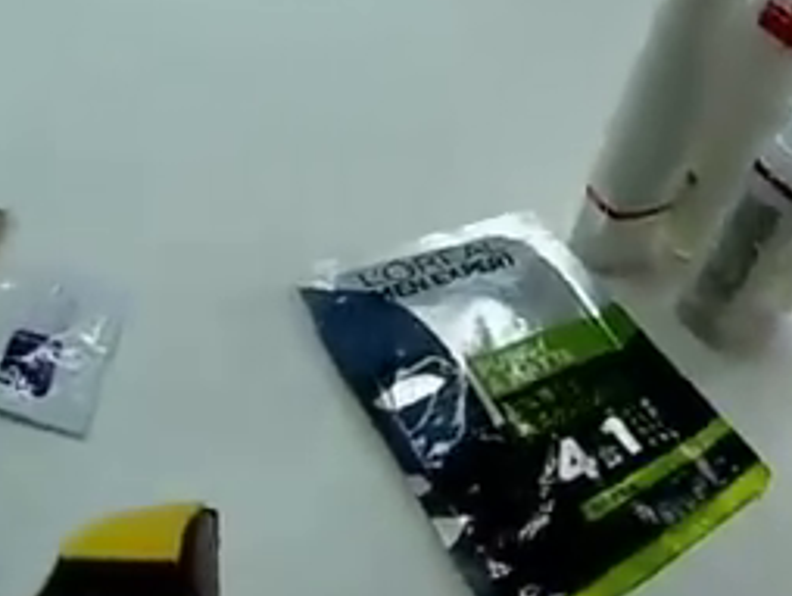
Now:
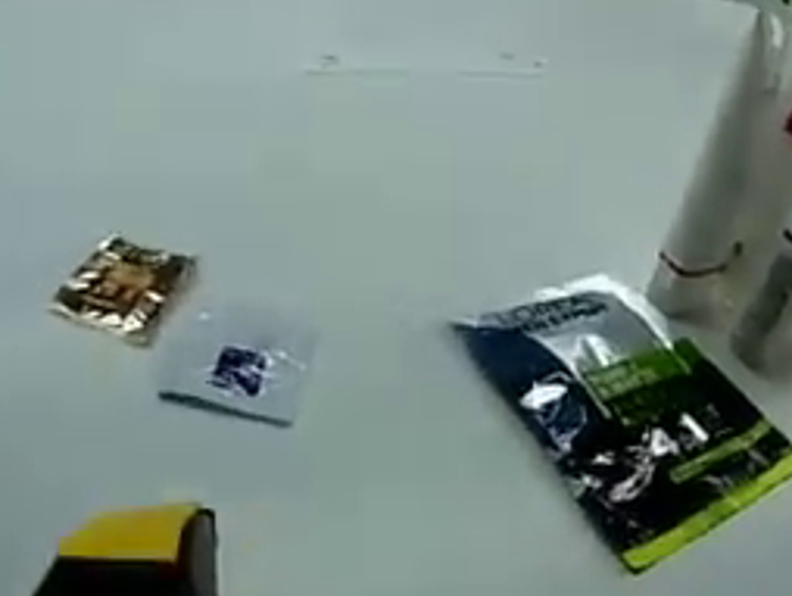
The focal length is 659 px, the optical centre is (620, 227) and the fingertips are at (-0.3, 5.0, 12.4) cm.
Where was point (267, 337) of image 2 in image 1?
[68, 314]
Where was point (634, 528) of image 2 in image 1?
[527, 592]
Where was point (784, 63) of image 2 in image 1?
out of view
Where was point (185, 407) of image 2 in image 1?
out of view
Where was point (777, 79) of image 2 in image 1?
out of view
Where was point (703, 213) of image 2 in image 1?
[642, 137]
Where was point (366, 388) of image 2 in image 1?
[181, 383]
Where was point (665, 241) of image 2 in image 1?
[593, 172]
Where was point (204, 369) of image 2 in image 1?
out of view
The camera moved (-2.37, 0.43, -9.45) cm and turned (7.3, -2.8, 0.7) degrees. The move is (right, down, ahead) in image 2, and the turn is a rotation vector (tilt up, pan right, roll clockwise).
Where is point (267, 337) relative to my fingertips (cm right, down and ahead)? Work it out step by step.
Same point in image 1: (68, 314)
Lens distortion: too large to triangulate
Depth ≈ 27.1 cm
Right of the camera ≈ -16.4 cm
Down from the camera ≈ 5.1 cm
Offset = (right, down, depth) − fingertips = (-16.4, 5.1, 27.1) − (-0.3, 5.0, 12.4) = (-16.1, 0.1, 14.7) cm
Is that point where the fingertips would close? no
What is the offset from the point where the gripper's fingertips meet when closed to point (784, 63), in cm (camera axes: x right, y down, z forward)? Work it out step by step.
Same point in image 1: out of view, so can't triangulate
Depth ≈ 31.9 cm
Right of the camera ≈ 8.3 cm
Down from the camera ≈ -8.3 cm
Offset = (right, down, depth) − fingertips = (8.3, -8.3, 31.9) − (-0.3, 5.0, 12.4) = (8.6, -13.3, 19.5) cm
Is that point where the fingertips would close? no
